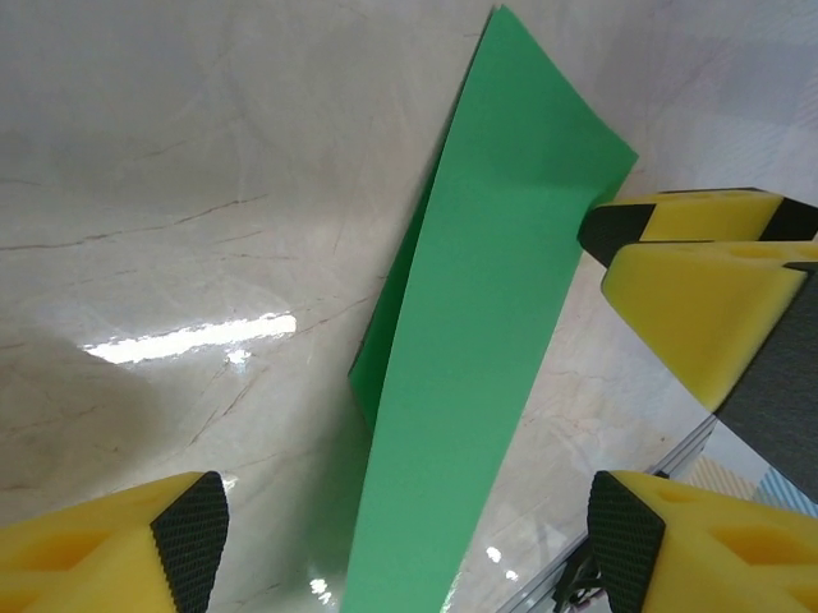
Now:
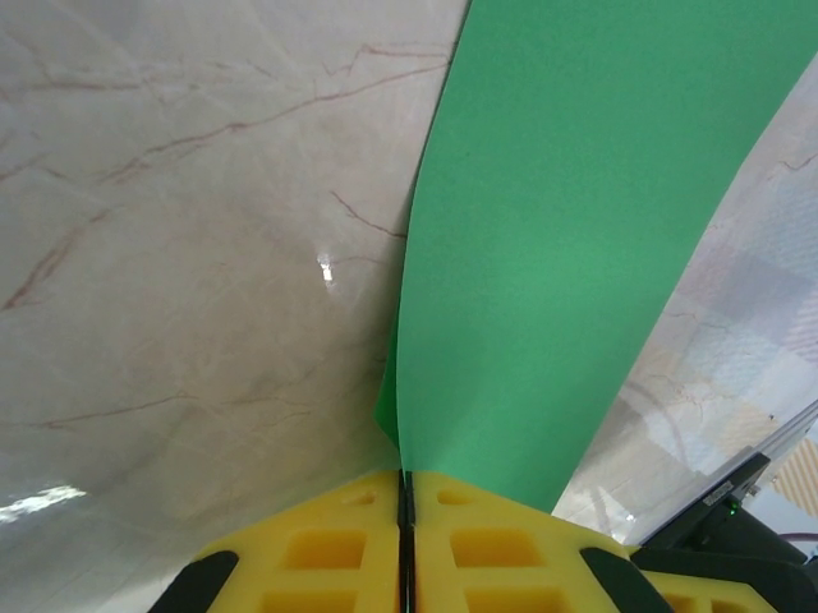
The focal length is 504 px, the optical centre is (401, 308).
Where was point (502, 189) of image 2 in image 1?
[444, 325]
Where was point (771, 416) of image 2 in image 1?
[662, 439]
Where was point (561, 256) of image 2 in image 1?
[479, 352]
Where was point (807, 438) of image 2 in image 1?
[703, 455]
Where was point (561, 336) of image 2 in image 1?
[484, 398]
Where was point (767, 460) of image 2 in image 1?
[668, 476]
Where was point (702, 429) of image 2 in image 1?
[602, 453]
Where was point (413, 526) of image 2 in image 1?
on the gripper
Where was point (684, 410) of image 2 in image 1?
[583, 439]
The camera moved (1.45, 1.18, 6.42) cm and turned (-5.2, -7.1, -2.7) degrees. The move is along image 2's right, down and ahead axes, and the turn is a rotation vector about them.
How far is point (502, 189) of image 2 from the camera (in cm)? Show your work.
In image 1: (444, 325)
Lens distortion: small
With the camera's turn undone = (444, 325) rotated by (5.2, 7.1, 2.7) degrees = (508, 283)
Shift in y = 283 - 189 = 94 px
Pixels from centre = 283 - 308 = -25 px
Depth = (focal length * move down - pixels from centre * move ahead) / shift = (504 * 1.18 - (-25) * 6.42) / 94 = (594.72 - (-160.5)) / 94 = 755.22 / 94 = 8.0 cm
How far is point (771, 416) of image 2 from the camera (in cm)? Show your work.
In image 1: (662, 439)
Lens distortion: small
With the camera's turn undone = (662, 439) rotated by (5.2, 7.1, 2.7) degrees = (734, 413)
Shift in x = 734 - 771 = -37 px
Pixels from centre = 734 - 401 = 333 px
Depth = (focal length * move right - pixels from centre * move ahead) / shift = (504 * 1.45 - 333 * 6.42) / (-37) = (730.8 - 2137.86) / (-37) = -1407.06 / (-37) = 38.0 cm
